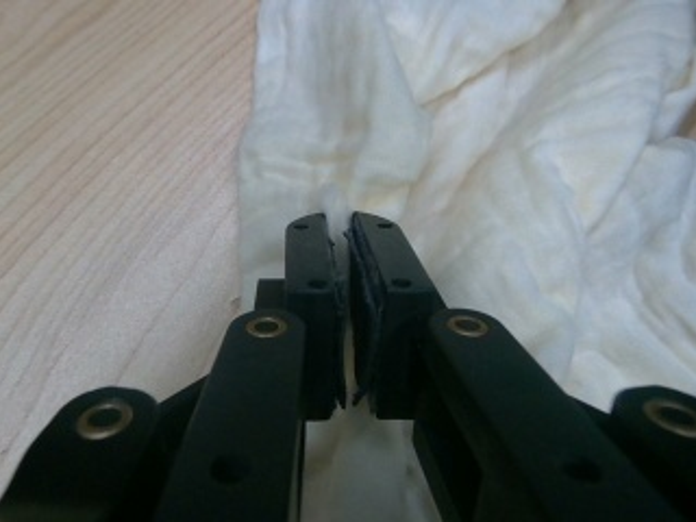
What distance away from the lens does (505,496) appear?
0.053 meters

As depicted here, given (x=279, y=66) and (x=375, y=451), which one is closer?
(x=375, y=451)

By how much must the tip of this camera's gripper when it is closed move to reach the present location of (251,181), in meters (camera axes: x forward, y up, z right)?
(0.008, 0.022, -0.025)

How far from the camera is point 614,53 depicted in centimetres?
11.1

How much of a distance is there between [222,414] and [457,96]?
0.350 ft

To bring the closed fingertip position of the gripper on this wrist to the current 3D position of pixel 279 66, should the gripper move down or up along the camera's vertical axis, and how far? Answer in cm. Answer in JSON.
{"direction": "up", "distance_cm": 5.7}

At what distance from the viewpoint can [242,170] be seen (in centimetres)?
12.2

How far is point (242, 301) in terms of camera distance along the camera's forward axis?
0.116 meters

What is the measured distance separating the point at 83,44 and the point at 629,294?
162 mm

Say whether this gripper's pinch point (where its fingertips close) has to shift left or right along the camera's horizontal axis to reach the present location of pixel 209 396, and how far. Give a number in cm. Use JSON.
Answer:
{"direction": "left", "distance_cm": 1.7}

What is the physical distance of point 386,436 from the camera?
3.91 inches

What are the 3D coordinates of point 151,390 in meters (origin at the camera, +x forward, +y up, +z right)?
(0.107, -0.031, -0.047)

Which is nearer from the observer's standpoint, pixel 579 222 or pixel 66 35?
pixel 579 222

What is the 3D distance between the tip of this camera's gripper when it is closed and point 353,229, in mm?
12

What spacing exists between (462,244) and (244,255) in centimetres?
5.3

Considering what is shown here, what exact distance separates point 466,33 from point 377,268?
8.3cm

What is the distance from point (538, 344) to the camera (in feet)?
0.301

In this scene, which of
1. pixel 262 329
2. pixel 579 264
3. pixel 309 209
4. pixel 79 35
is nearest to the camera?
pixel 262 329

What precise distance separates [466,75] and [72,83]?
113 mm

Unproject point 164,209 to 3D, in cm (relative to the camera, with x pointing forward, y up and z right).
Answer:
(12.2, 1.4, -4.9)

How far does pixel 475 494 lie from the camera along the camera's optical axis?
6.4 cm

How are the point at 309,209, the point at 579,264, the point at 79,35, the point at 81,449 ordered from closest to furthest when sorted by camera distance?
1. the point at 81,449
2. the point at 579,264
3. the point at 309,209
4. the point at 79,35

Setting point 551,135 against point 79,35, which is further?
point 79,35

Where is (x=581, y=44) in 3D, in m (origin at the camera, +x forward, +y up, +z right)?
(0.122, 0.054, 0.057)

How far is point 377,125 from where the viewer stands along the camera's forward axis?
0.392ft

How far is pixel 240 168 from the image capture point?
12.3cm

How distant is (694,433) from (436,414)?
0.105 feet
